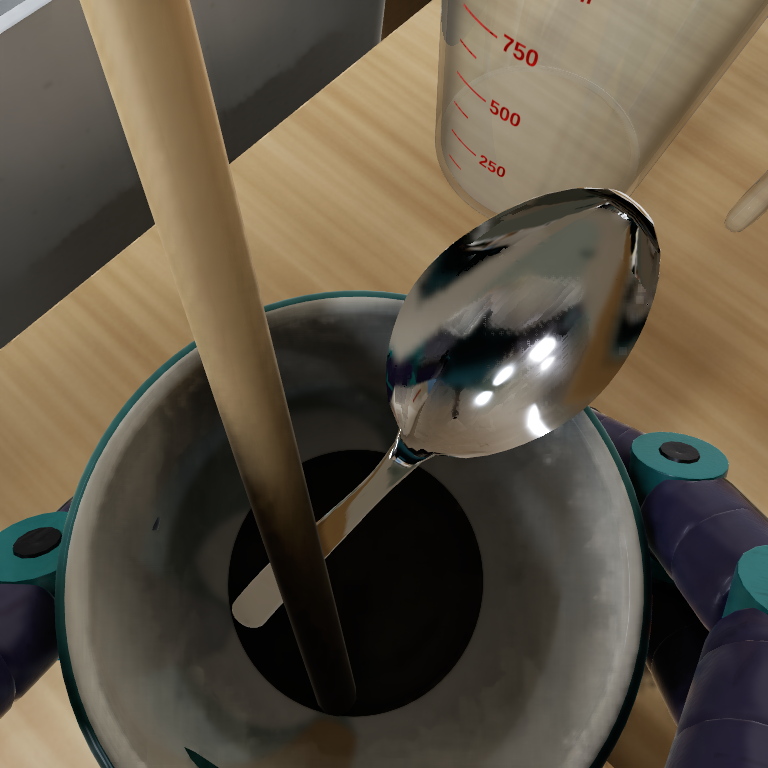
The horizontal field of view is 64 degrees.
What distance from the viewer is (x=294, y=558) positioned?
0.361 ft

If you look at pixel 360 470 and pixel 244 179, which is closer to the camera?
pixel 360 470

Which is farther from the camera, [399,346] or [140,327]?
[140,327]

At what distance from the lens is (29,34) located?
0.28 m

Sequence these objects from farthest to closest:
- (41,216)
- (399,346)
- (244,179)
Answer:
(41,216), (244,179), (399,346)

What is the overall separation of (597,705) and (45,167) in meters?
0.37

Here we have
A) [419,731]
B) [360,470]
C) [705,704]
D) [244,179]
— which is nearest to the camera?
[705,704]

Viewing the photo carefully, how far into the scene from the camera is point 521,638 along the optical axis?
0.401 ft

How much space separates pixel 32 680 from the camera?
0.266 feet

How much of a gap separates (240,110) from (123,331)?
235mm

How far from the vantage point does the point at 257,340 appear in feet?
0.27

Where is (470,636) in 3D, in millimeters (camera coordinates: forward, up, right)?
(163, -66, 23)

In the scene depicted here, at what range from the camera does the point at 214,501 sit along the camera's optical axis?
5.38 inches

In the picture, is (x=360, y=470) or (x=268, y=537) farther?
(x=360, y=470)

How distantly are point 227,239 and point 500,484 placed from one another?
84 millimetres

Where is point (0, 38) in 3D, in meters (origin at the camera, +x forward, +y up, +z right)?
(0.271, 0.151, -0.168)

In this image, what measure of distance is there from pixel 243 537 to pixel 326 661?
0.153ft

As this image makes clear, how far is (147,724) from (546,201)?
0.278 feet

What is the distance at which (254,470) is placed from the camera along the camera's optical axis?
96 mm

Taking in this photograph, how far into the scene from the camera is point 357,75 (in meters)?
0.32

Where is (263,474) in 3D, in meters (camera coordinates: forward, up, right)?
(0.096, -0.014, -0.019)

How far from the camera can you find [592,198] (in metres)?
0.07

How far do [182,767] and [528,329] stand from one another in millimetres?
76
